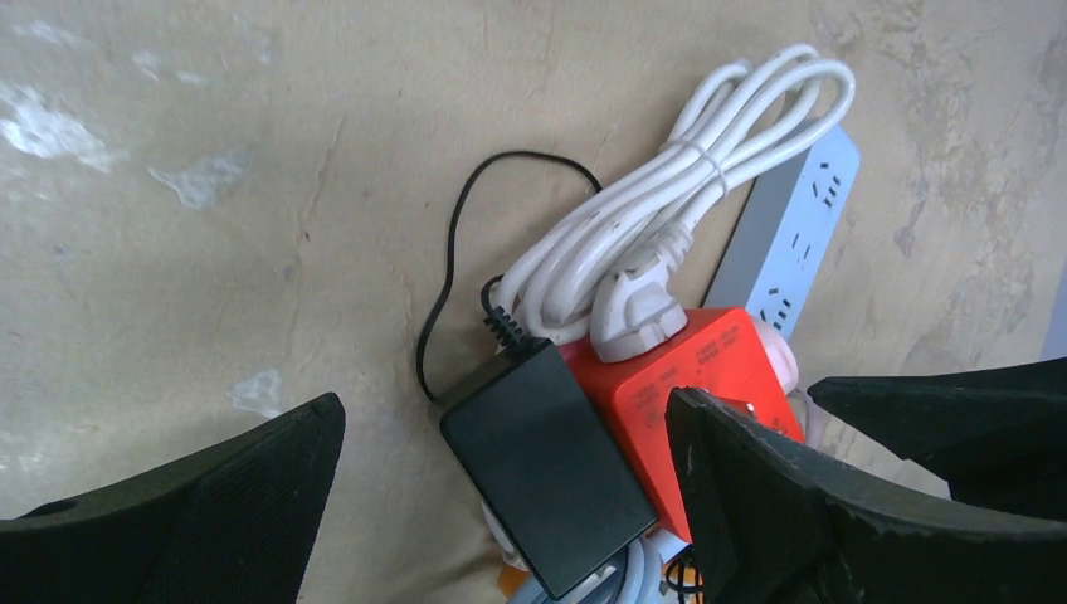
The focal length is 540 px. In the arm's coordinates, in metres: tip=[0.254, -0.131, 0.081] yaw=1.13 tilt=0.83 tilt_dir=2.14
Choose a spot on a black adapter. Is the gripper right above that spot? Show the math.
Black adapter: pixel (527, 437)
Where the gripper would land: (487, 380)
Offset right in the picture ≈ 0.010 m
Offset up in the picture ≈ -0.017 m
Picture right, in the arm's axes = (cos(yaw), sin(yaw)) = (cos(1.13), sin(1.13)) = (0.427, 0.904)
Picture up, in the arm's axes = (-sin(yaw), cos(yaw)) = (-0.904, 0.427)
Move = offset right × picture right + offset up × picture up = 0.010 × (0.427, 0.904) + (-0.017) × (-0.904, 0.427) = (0.020, 0.002) m
New position = tip + move = (0.254, -0.131) + (0.020, 0.002) = (0.274, -0.129) m
Length of the move = √(0.020² + 0.002²) = 0.02010 m
Lined up (within 0.02 m)? 0.02010 ≥ 0.02, so no
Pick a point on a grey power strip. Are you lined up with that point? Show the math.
Grey power strip: pixel (775, 251)
Where the gripper would land: (487, 380)
Offset right in the picture ≈ 0.164 m
Offset up in the picture ≈ 0.034 m
Picture right, in the arm's axes = (cos(yaw), sin(yaw)) = (cos(1.13), sin(1.13)) = (0.427, 0.904)
Picture up, in the arm's axes = (-sin(yaw), cos(yaw)) = (-0.904, 0.427)
Move = offset right × picture right + offset up × picture up = 0.164 × (0.427, 0.904) + 0.034 × (-0.904, 0.427) = (0.039, 0.163) m
New position = tip + move = (0.254, -0.131) + (0.039, 0.163) = (0.293, 0.032) m
Length of the move = √(0.039² + 0.163²) = 0.168 m
Lined up (within 0.02 m)? 0.168 ≥ 0.02, so no
